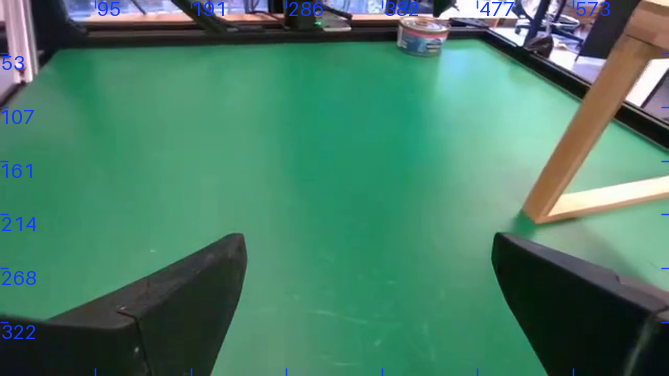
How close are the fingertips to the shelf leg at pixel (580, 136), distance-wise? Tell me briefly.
approx 21.7 cm

